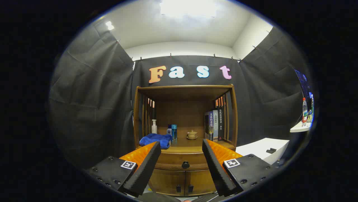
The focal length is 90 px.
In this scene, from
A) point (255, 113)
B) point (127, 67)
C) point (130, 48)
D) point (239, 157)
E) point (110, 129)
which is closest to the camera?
point (239, 157)

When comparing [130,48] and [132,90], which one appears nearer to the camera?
[132,90]

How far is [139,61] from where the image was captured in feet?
4.905

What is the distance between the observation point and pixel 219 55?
1614mm

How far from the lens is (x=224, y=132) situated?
561mm

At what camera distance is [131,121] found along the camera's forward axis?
114.8 centimetres

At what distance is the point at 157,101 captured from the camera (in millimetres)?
861

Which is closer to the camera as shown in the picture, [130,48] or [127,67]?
[127,67]

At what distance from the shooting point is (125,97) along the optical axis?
3.657ft

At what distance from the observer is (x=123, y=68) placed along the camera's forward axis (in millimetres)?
1118

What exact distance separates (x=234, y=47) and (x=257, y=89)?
1.640 m

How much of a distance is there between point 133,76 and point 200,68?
3.798 feet

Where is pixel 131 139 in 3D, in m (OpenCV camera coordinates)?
(-0.686, 0.537, 1.039)

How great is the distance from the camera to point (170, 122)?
80.9 cm

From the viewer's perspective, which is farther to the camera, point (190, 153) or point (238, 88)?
point (238, 88)

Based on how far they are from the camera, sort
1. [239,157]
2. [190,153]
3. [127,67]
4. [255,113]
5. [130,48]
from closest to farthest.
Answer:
[239,157], [190,153], [255,113], [127,67], [130,48]

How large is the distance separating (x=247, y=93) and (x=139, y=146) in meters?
1.611

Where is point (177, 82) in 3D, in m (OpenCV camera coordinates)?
(-0.059, -0.385, 1.341)

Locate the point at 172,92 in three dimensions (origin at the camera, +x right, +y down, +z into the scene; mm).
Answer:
(-60, -94, 576)

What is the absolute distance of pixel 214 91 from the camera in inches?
22.75

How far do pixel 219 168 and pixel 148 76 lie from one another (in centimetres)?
159.8

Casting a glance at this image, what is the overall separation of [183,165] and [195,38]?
2716 mm

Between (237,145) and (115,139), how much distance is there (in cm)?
158.7
